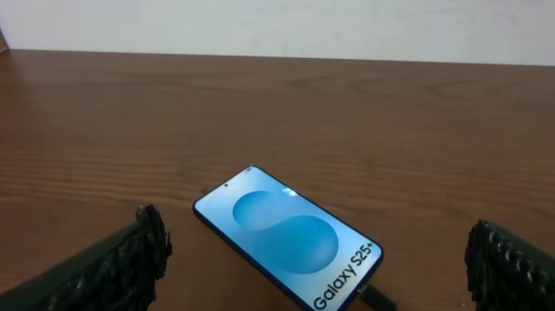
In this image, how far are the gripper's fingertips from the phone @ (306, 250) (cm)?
roughly 19.3 cm
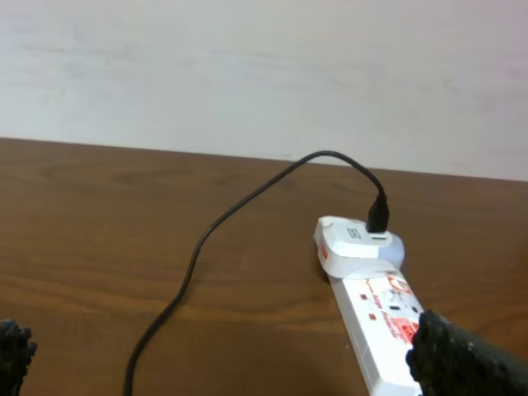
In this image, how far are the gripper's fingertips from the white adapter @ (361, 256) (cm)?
roughly 26.2 cm
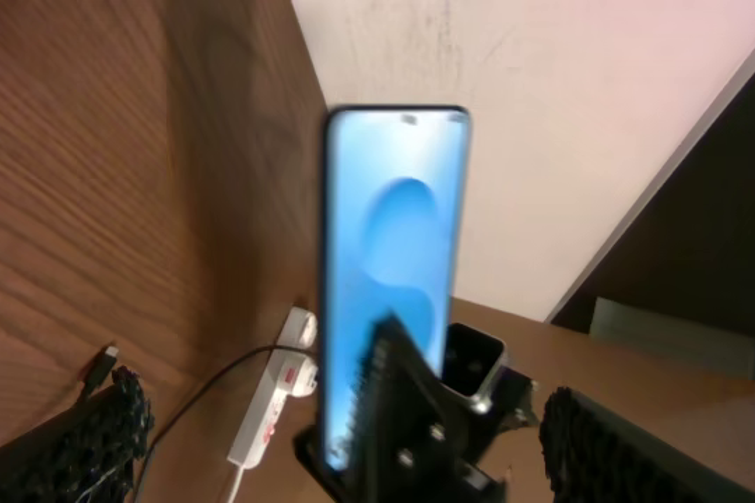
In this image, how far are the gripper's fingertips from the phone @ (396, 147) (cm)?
roughly 10.7 cm
